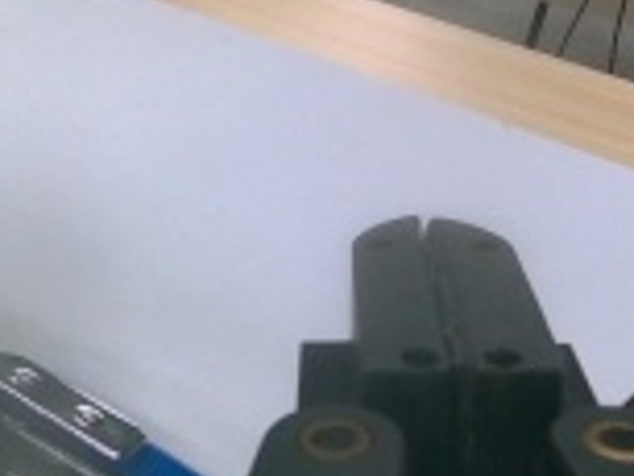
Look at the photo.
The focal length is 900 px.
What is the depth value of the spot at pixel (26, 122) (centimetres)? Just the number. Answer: 29.2
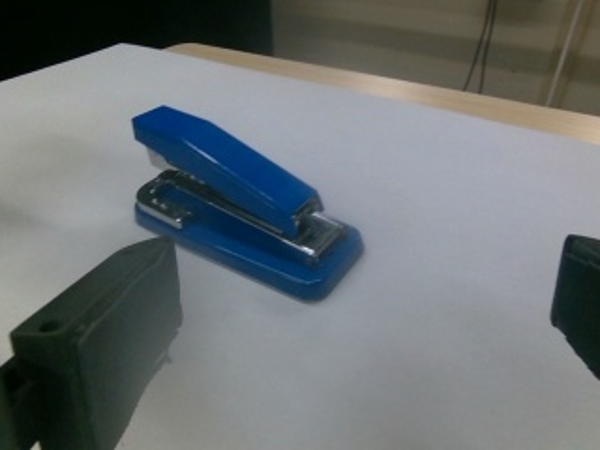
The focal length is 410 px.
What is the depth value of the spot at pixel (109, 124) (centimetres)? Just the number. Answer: 35.8
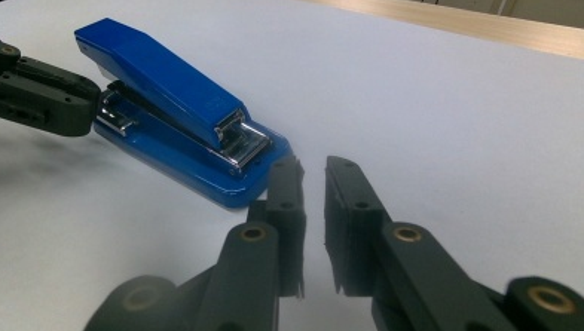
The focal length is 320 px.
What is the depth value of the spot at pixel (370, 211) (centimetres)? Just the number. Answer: 7.0
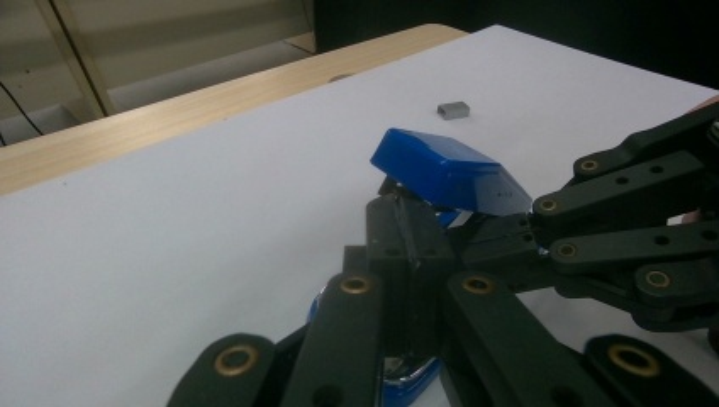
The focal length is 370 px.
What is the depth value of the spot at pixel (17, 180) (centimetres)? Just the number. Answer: 25.3
